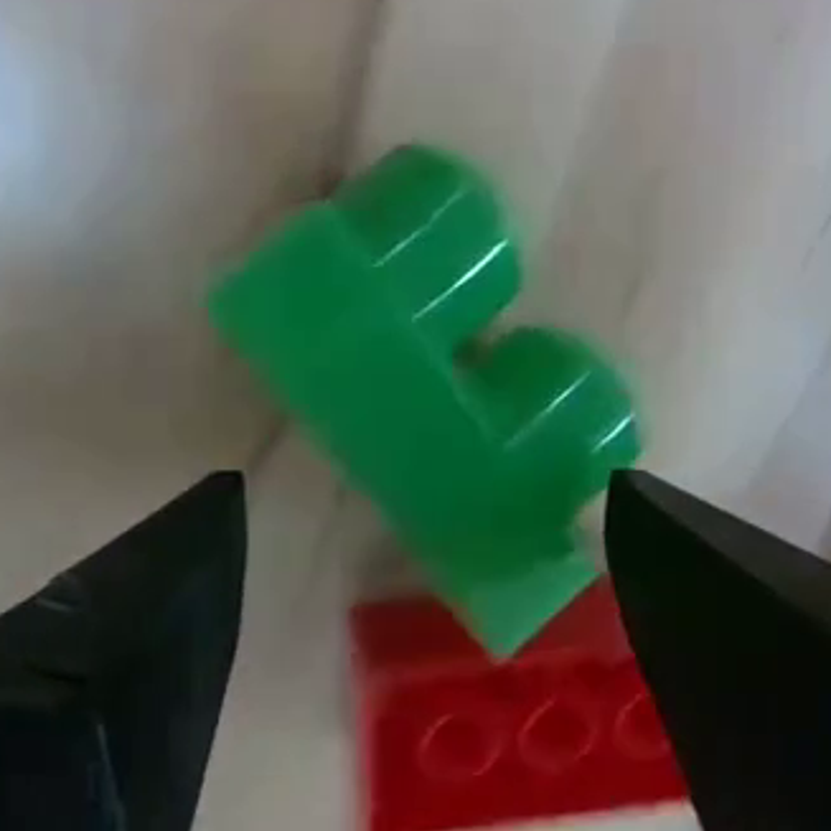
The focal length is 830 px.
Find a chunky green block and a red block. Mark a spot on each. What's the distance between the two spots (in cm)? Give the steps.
Chunky green block: at (476, 428), depth ≈ 10.8 cm
Red block: at (519, 738), depth ≈ 13.2 cm
Offset across the image ≈ 5.2 cm
Depth offset = 13.2 − 10.8 = 2.4 cm
Total distance = √(offset across the image² + depth offset²) = √(5.2² + 2.4²) = 5.7 cm
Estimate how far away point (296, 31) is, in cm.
12.4
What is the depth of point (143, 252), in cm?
12.7
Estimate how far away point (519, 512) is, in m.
0.112
